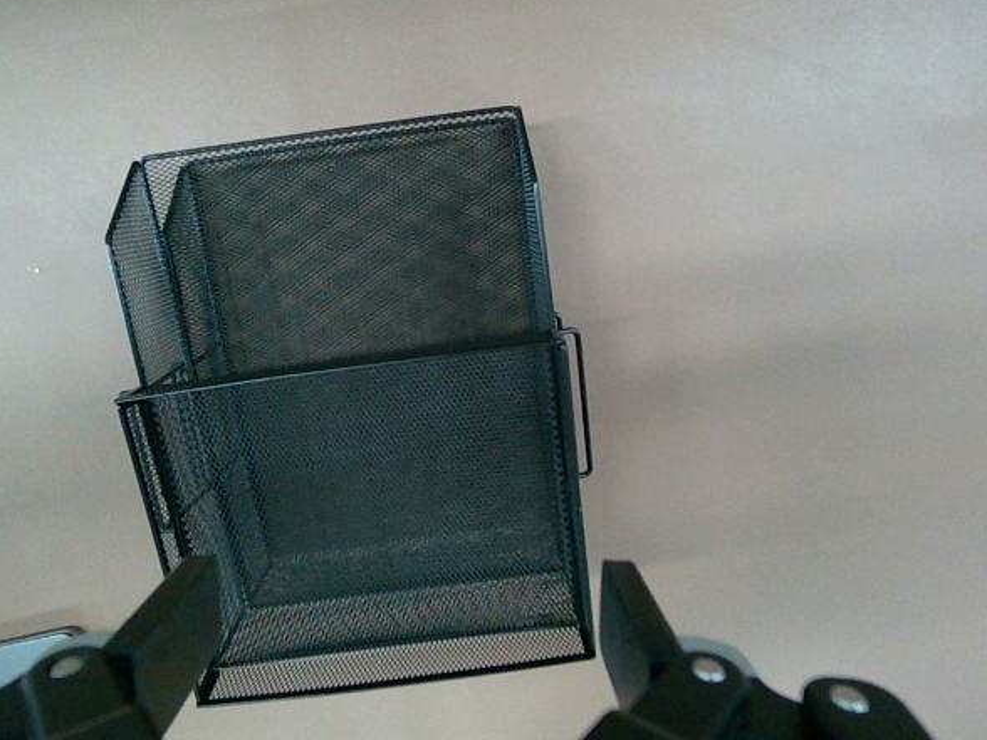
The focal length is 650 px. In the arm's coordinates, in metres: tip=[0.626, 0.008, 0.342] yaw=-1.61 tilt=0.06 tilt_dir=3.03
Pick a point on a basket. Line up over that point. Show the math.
Basket: at (348, 420)
Where the gripper would land: (442, 341)
Gap right in the picture ≈ -0.076 m
Gap up in the picture ≈ -0.063 m
Picture right, in the arm's axes = (cos(yaw), sin(yaw)) = (cos(-1.61), sin(-1.61)) = (-0.039, -0.999)
Picture up, in the arm's axes = (-sin(yaw), cos(yaw)) = (0.999, -0.039)
Move = gap right * picture right + gap up * picture up = -0.076 * (-0.039, -0.999) + (-0.063) * (0.999, -0.039) = (-0.060, 0.078) m
New position = tip + move = (0.626, 0.008) + (-0.060, 0.078) = (0.566, 0.086) m
Distance to move = sqrt((-0.060)^2 + 0.078^2) = 0.098 m
Already lined up (within 0.02 m)? 0.098 >= 0.02, so no
